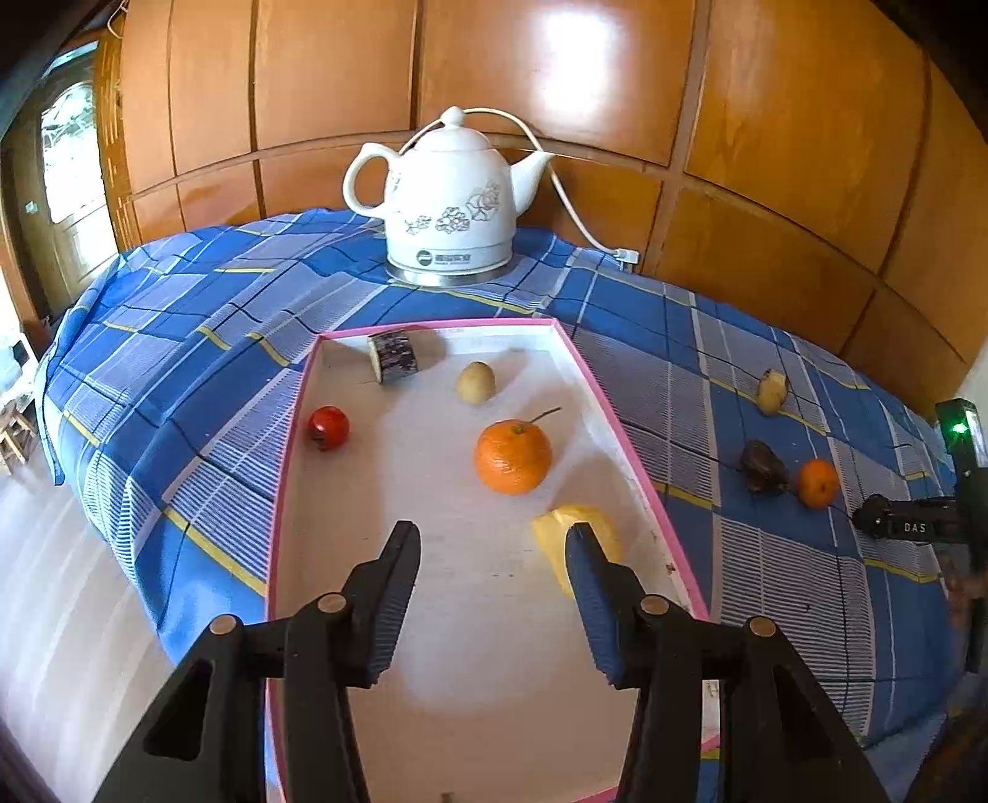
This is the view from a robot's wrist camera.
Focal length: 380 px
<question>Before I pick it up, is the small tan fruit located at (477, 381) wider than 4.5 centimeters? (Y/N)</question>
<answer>N</answer>
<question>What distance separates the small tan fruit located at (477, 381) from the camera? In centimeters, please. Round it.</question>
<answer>25 centimeters</answer>
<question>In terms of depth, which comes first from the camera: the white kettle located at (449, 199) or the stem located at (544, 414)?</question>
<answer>The stem</answer>
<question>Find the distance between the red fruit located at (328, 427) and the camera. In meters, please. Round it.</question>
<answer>0.21 meters</answer>
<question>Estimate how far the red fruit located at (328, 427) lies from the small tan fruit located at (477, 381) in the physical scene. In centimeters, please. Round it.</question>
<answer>10 centimeters</answer>
